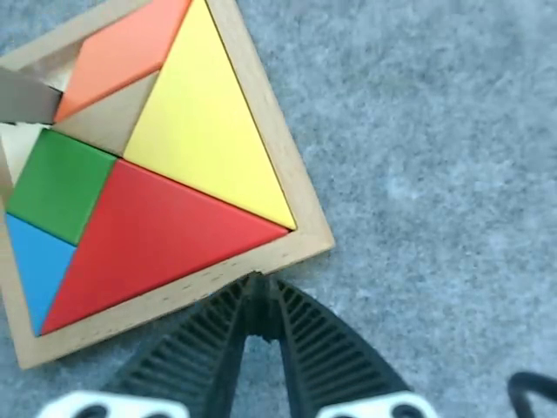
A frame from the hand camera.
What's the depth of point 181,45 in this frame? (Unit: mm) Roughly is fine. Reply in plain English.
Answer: It's 144 mm away.
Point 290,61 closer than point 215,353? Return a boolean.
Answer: False
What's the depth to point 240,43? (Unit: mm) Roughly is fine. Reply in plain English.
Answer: 141 mm, roughly.
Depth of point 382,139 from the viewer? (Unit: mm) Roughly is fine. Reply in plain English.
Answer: 137 mm.
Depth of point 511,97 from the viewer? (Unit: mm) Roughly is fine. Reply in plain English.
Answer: I'd estimate 131 mm.
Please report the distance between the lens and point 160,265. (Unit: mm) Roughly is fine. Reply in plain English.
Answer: It's roughly 135 mm from the lens.
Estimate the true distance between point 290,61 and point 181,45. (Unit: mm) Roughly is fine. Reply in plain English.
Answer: It's about 40 mm.
